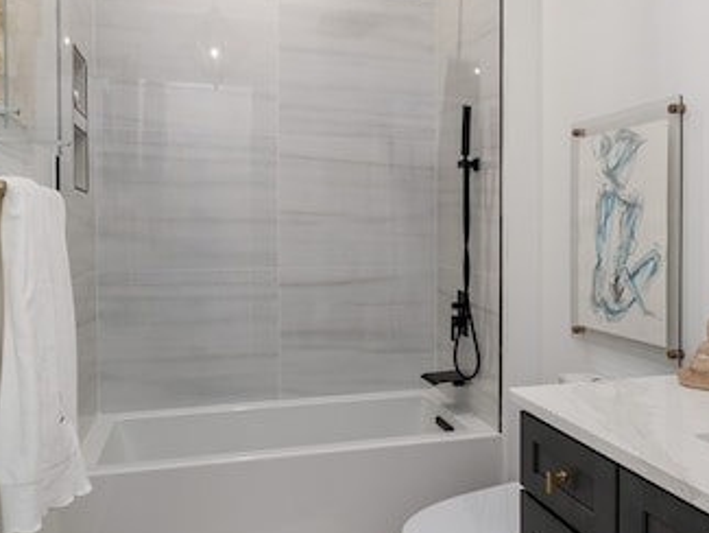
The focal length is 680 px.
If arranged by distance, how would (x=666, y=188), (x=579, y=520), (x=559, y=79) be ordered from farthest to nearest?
(x=559, y=79)
(x=666, y=188)
(x=579, y=520)

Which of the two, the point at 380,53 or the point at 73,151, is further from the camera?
the point at 380,53

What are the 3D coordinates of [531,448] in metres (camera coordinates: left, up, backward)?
(-0.39, -0.40, -1.48)

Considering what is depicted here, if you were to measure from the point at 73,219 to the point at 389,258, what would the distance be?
1.37m

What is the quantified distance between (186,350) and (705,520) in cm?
251

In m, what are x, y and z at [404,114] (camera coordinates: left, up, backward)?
(-0.25, 0.73, -3.24)

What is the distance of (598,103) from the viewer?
2.05m

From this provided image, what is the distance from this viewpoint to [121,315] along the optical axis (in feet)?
10.1

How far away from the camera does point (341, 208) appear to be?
3.22 m

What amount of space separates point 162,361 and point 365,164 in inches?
48.9

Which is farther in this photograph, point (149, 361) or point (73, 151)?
point (149, 361)

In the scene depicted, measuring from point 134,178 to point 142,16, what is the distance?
2.24 feet

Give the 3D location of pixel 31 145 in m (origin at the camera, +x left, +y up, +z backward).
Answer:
(0.79, 0.31, -1.82)

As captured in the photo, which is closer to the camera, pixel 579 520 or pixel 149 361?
pixel 579 520

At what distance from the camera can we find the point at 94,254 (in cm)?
300

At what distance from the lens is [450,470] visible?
2.49m

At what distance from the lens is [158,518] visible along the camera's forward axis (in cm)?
237

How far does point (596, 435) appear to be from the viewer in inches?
46.8

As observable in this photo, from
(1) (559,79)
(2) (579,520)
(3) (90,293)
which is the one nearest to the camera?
(2) (579,520)

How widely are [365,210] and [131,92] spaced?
3.67 ft

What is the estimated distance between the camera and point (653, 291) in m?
1.83

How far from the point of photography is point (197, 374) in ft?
10.3

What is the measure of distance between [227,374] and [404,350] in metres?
0.81
